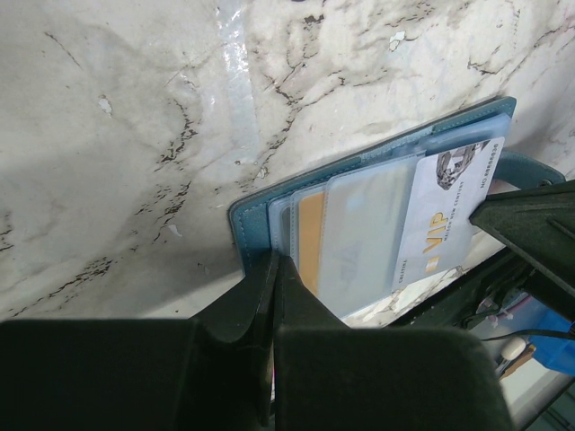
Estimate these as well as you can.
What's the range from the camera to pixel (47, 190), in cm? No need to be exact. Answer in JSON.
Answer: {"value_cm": 9}
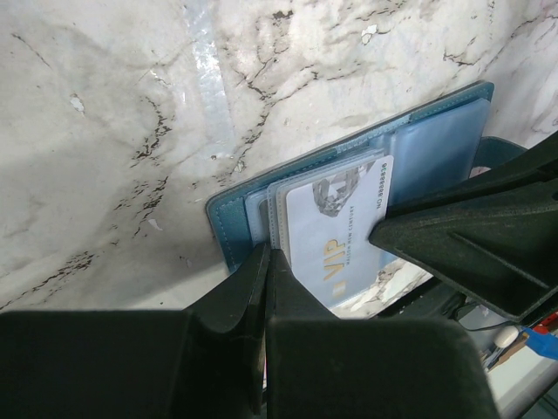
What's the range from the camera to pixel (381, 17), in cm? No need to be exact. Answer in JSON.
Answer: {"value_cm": 12}
